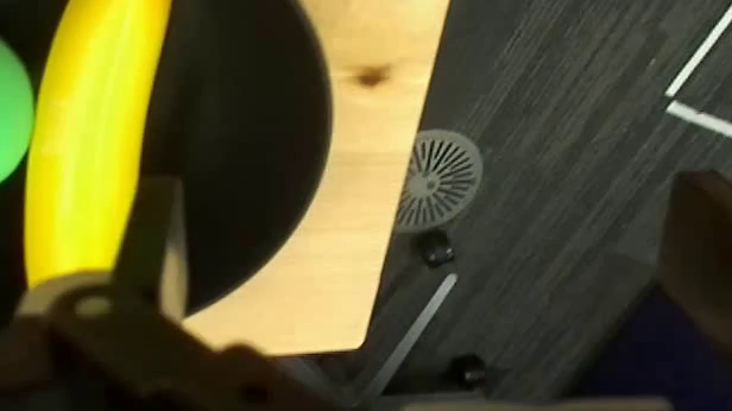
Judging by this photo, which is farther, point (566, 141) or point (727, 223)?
point (566, 141)

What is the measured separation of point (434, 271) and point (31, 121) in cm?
143.3

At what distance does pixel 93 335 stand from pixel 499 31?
134.6 cm

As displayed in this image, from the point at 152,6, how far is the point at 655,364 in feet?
5.508

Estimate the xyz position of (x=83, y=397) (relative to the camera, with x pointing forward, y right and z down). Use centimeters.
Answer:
(10.6, -3.5, 2.4)

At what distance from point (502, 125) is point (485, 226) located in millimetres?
223

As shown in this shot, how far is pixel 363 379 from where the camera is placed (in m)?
1.822

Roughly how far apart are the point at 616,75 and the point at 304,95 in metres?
1.315

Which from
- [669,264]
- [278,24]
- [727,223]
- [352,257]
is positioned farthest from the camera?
[352,257]

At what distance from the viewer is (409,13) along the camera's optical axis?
1.125 feet

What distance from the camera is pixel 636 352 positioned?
1.827 m

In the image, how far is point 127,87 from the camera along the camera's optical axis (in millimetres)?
258

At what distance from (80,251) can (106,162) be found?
1.16 inches

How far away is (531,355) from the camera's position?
6.306 feet

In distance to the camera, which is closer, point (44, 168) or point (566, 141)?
point (44, 168)

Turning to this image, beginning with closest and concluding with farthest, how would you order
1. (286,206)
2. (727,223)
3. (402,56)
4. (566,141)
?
1. (727,223)
2. (286,206)
3. (402,56)
4. (566,141)

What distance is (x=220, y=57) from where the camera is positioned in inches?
12.61

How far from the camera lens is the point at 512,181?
5.237 ft

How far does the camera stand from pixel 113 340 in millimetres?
100

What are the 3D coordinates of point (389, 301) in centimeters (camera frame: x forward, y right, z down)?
(170.2, 4.2, 18.5)

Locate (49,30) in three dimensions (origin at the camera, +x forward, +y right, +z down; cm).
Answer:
(30.1, -11.3, -6.2)

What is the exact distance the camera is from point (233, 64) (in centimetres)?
31.9

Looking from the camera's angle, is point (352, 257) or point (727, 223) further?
point (352, 257)
